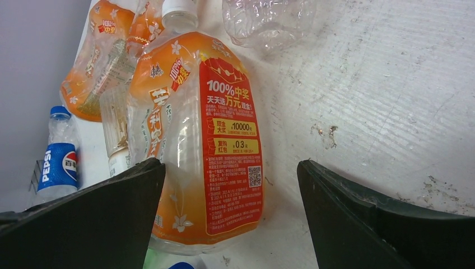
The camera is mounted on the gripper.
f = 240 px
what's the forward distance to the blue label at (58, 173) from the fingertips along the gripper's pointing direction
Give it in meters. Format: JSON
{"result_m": 0.119}
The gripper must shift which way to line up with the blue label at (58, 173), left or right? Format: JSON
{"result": "left"}
